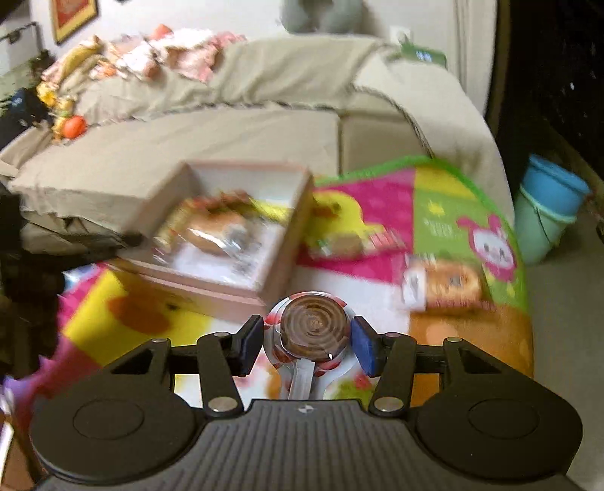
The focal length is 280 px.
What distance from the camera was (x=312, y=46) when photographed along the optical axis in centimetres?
82.3

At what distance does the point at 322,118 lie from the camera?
2.815ft

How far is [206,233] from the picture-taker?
32.6 centimetres

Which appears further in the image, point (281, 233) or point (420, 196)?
point (420, 196)

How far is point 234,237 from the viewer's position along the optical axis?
12.57 inches

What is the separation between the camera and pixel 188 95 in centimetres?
105.8

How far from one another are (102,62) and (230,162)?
1.839 metres

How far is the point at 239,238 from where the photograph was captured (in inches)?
12.56

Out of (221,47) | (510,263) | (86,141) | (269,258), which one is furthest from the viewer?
(86,141)

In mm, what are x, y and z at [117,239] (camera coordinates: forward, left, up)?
(264, 210, 19)

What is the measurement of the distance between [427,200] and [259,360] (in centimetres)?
34.2

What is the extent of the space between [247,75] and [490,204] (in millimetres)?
1004

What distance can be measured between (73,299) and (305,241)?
0.349m

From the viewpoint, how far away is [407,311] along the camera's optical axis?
28.4 cm

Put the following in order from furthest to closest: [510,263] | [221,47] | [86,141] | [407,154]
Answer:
1. [86,141]
2. [221,47]
3. [407,154]
4. [510,263]

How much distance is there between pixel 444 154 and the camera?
1.231 ft

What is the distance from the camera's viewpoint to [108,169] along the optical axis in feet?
2.554

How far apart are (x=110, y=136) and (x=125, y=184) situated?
2.078 ft

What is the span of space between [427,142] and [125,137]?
1182mm

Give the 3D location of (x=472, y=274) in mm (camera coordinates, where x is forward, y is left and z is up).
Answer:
(263, -177, -19)

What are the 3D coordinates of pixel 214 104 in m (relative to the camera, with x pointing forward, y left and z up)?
(1.066, 0.405, 0.665)

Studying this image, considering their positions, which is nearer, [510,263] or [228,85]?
[510,263]

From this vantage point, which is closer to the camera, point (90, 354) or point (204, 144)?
point (90, 354)
